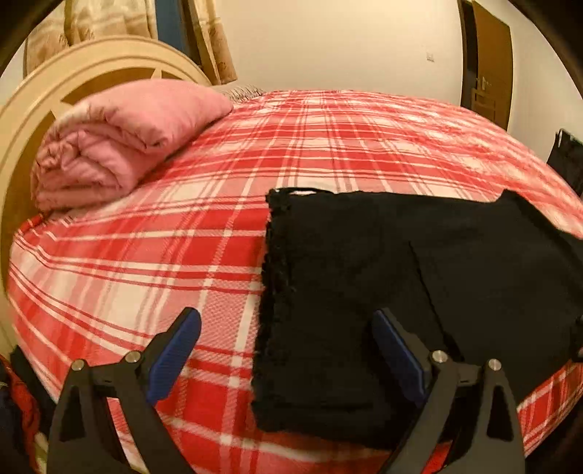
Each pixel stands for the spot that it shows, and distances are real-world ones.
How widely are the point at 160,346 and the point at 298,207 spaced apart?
0.11 m

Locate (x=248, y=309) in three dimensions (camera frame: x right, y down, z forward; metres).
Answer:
(-0.025, 0.043, 0.151)

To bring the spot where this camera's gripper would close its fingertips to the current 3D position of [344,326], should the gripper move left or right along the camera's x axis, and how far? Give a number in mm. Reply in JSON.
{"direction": "right", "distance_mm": 32}

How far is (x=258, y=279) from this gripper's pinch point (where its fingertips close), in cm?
4.3

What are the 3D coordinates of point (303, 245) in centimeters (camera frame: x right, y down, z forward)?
(1.1, -0.2, 13.2)

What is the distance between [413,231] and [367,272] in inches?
2.29

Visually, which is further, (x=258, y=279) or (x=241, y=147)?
(x=241, y=147)

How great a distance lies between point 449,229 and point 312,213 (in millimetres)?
122

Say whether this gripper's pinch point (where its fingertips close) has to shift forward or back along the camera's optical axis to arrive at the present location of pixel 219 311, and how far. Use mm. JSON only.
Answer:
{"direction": "forward", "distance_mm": 22}

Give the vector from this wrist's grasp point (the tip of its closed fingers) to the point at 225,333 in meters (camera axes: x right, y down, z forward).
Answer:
(-0.040, 0.023, 0.010)

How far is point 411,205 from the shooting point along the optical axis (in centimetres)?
16.4

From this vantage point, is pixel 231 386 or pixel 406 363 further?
pixel 231 386

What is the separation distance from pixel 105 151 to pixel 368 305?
0.42m

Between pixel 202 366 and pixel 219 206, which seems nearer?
pixel 202 366

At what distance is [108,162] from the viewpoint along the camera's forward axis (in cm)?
26.0

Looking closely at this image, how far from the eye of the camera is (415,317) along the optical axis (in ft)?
0.36

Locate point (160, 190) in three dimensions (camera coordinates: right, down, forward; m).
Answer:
(-0.184, -0.086, 0.288)

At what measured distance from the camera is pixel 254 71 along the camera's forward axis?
151.9 cm

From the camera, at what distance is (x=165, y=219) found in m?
0.23

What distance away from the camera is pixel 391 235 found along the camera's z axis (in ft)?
0.46

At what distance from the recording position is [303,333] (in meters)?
0.11

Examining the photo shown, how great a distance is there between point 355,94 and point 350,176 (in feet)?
3.25

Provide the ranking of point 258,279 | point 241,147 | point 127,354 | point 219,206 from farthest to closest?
point 241,147
point 219,206
point 258,279
point 127,354

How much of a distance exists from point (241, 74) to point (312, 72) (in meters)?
0.67

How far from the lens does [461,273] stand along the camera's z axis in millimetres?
124

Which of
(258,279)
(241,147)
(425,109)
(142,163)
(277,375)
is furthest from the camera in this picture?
(425,109)

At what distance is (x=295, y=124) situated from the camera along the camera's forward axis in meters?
0.46
